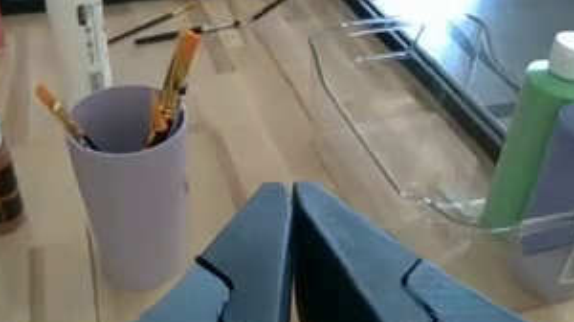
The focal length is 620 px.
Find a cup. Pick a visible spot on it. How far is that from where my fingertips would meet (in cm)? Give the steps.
Where the fingertips would meet: at (302, 217), depth ≈ 10.9 cm
Cup: at (129, 177), depth ≈ 37.5 cm
Forward = object depth − fingertip depth = 37.5 − 10.9 = 26.6 cm
Right of the fingertips ≈ -7.9 cm
Down from the fingertips ≈ 2.1 cm
Distance = √(forward² + right² + down²) = √(26.6² + (-7.9)² + 2.1²) = 27.8 cm
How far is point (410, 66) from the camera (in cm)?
68.5
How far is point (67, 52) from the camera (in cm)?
55.9
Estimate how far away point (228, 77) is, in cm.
67.0
